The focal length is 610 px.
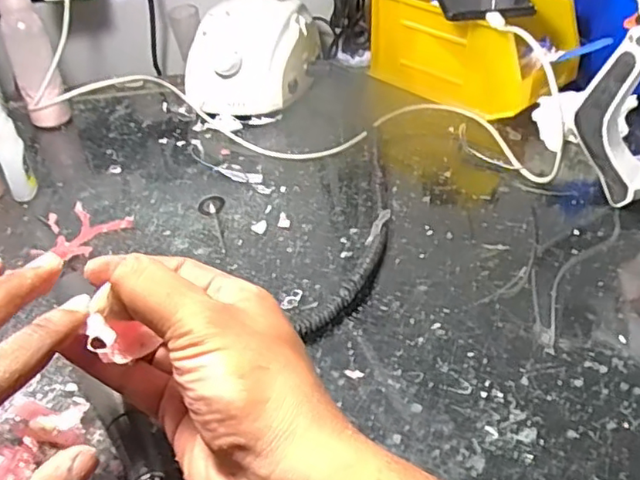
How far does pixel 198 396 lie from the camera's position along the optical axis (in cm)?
21.2

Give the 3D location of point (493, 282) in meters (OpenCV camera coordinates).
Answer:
(0.112, 0.027, 0.399)

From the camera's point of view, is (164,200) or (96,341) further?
(164,200)

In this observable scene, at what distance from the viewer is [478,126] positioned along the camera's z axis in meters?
0.535

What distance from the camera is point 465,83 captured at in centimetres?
55.2

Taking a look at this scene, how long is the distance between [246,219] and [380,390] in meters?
0.178

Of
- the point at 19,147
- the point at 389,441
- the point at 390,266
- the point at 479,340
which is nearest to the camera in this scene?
the point at 389,441

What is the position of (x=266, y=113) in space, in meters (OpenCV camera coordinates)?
(-0.049, -0.116, 0.563)

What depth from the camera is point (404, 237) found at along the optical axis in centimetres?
43.3

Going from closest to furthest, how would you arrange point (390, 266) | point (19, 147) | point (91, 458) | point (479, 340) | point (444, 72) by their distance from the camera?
point (91, 458) < point (479, 340) < point (390, 266) < point (19, 147) < point (444, 72)

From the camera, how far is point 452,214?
453 millimetres

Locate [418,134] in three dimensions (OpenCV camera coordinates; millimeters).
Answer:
(86, -92, 541)

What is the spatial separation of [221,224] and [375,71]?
26.7cm

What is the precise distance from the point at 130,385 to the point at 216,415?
68 millimetres

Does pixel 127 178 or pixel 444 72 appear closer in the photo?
pixel 127 178

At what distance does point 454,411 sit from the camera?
323mm

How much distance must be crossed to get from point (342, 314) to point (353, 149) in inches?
7.59

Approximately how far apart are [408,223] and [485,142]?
0.131 m

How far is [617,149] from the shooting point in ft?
1.404

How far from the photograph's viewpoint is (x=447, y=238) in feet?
1.419

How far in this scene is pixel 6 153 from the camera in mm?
451

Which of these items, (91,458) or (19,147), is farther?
(19,147)

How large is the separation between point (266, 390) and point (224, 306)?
0.038 m
